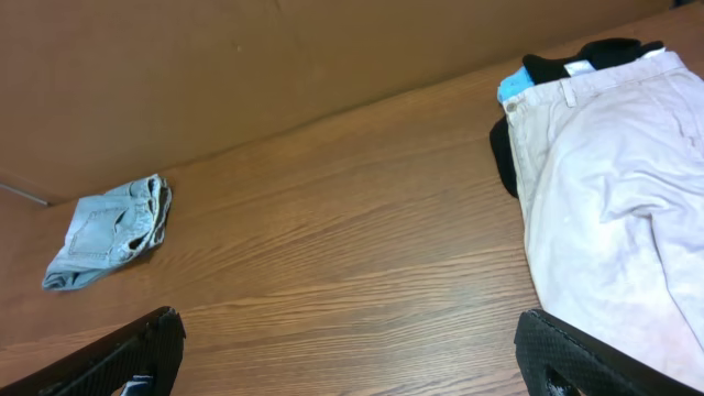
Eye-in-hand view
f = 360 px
Ranking the surface at (293,122) and the black garment at (582,54) by distance from the camera, which comes out farther? -> The surface at (293,122).
Let me know the depth of the blue garment at (514,85). -> 63 centimetres.
Which is farther away in this picture, the surface at (596,259) or the surface at (272,278)? -> The surface at (272,278).
For this image, determine the depth of the surface at (231,369). -> 57 centimetres.
I'm wondering how far the blue garment at (514,85) is from the black garment at (582,54). -> 12 centimetres.
How far away from the viewer does the surface at (65,76) sit? -> 63 centimetres.
How far back from the lens is the surface at (298,227)? -> 67 centimetres.
